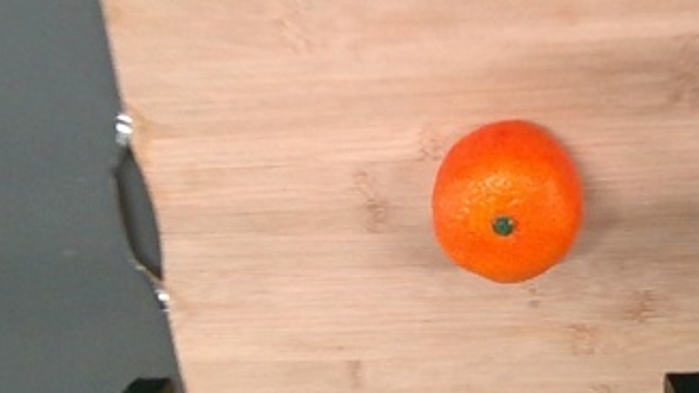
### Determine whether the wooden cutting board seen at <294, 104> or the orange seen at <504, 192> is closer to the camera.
the orange

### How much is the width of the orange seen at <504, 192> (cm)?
6.6 cm

